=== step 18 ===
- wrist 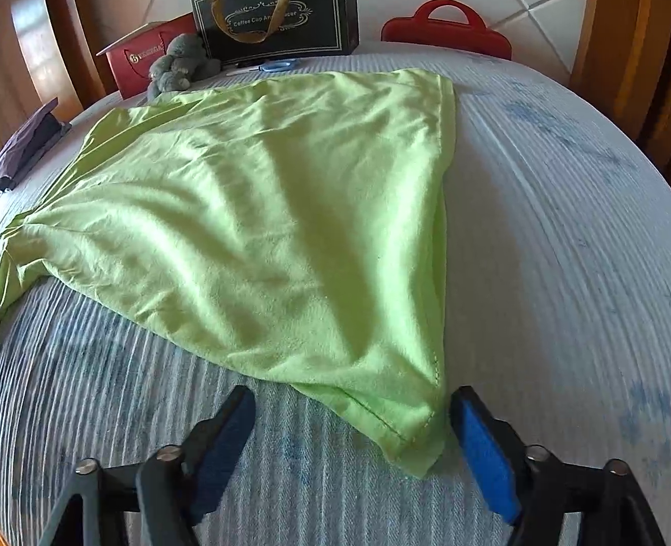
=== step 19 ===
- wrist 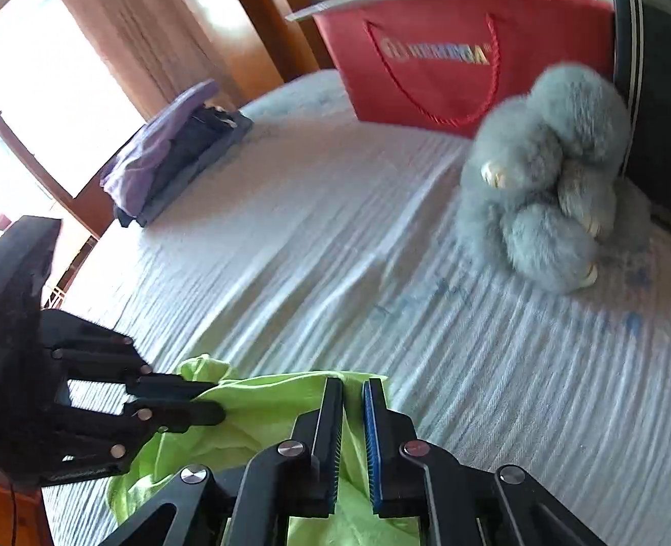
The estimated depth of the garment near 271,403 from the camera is 15.1 centimeters.
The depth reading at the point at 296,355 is 19.9 centimeters.
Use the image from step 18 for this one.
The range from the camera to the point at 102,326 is 16.1 centimeters.
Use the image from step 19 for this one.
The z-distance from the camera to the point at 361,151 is 31.1 centimeters.
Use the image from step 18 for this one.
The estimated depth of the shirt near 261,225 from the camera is 17.9 centimeters.
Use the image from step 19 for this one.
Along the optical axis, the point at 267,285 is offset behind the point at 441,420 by 10.5 centimeters.
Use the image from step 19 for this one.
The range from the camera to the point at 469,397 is 14.3 centimeters.
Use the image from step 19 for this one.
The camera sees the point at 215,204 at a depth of 37.0 centimeters.
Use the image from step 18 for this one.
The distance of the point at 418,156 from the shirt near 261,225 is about 12.1 centimeters.
